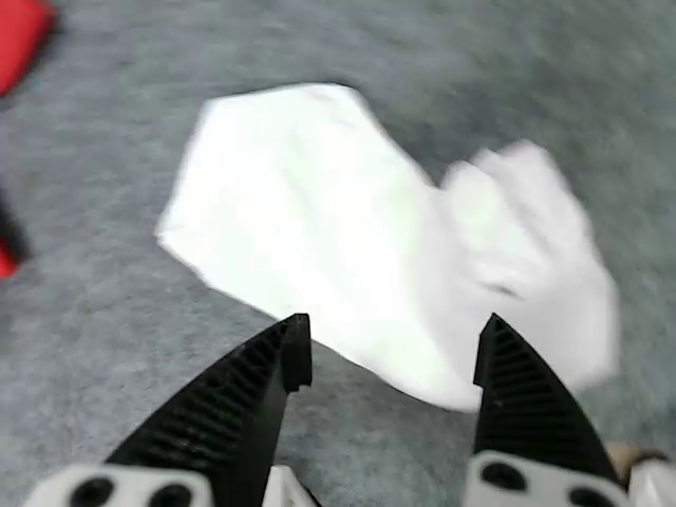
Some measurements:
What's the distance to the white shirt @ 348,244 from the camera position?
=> 248 millimetres.
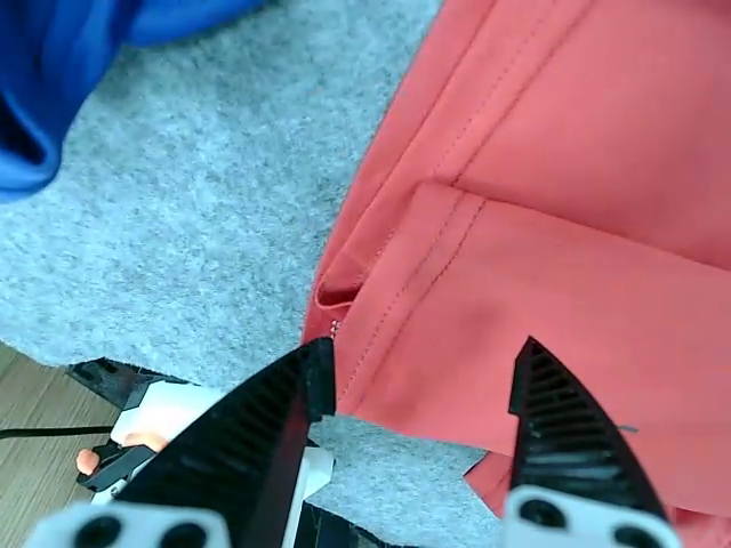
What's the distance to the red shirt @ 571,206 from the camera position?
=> 151 millimetres.
